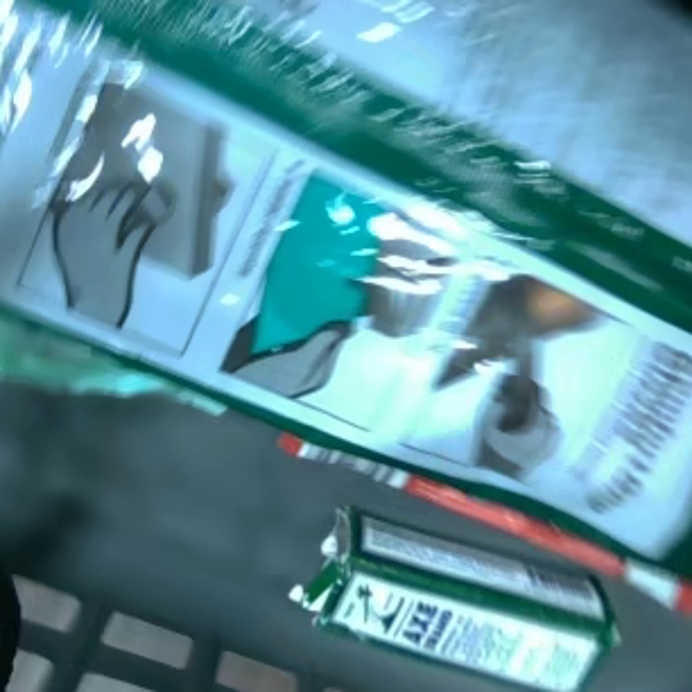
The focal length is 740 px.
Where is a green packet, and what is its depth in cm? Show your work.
Location: (455, 604)
Edges: (324, 566), (611, 649)
Size in the image = sqrt((611 - 324)**2 + (649 - 566)**2) = 299 px
Real size ~ 9.6 cm
Depth = focal length * real size / size in the image = 740 * 9.6 / 299 = 23.8 cm
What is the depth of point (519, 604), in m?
0.231
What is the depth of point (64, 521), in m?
0.234
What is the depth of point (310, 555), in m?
0.245
